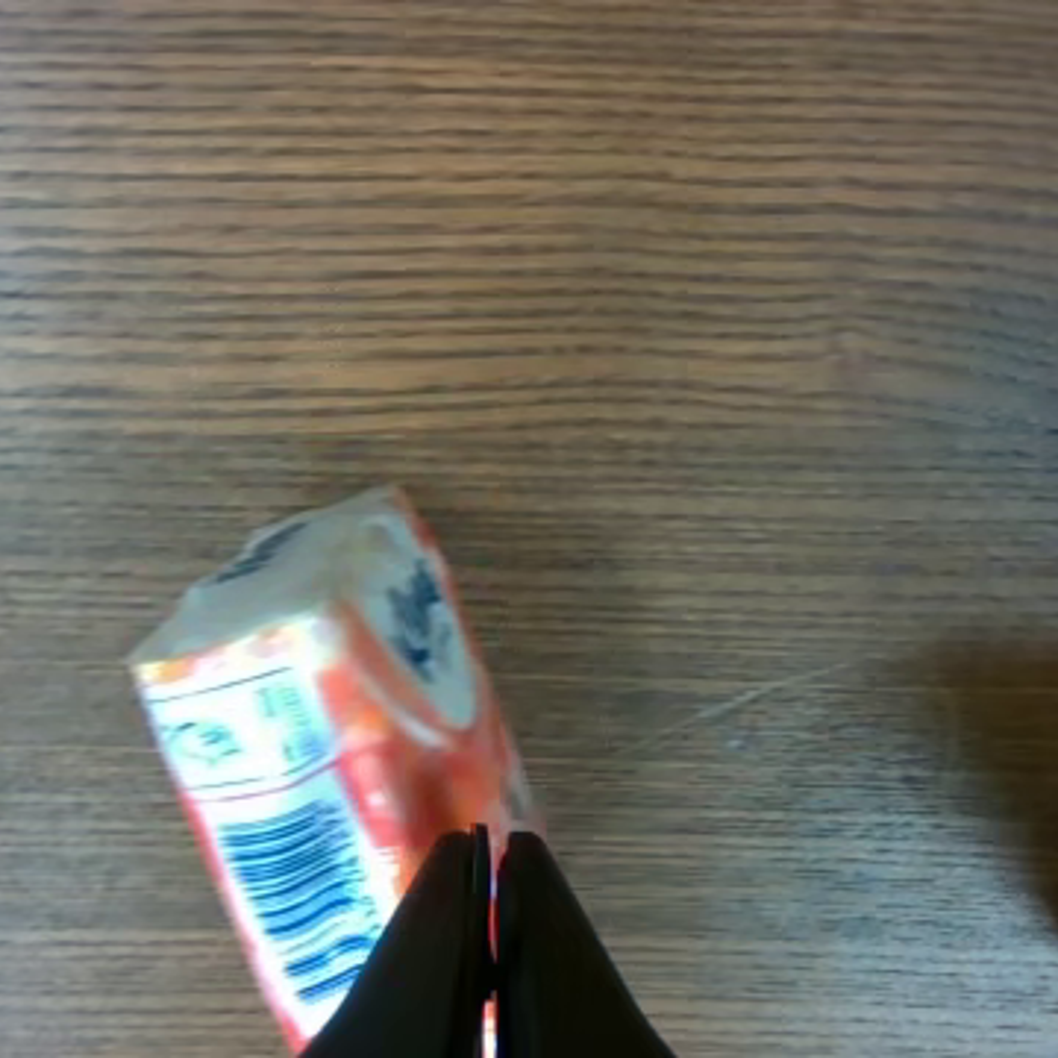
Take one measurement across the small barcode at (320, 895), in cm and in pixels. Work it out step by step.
Real size ≈ 1.3 cm
Edges: (255, 922), (364, 878)
Size in pixels = √((364 - 255)² + (922 - 878)²) = 118 px
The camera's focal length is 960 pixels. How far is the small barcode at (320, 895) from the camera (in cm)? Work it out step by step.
Depth = focal length × real size / size in pixels = 960 × 1.3 / 118 = 10.6 cm
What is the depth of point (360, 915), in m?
0.100
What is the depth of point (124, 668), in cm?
14.8
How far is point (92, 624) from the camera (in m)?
0.146
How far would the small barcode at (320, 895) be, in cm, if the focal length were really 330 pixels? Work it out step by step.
Depth = focal length × real size / size in pixels = 330 × 1.3 / 118 = 3.6 cm
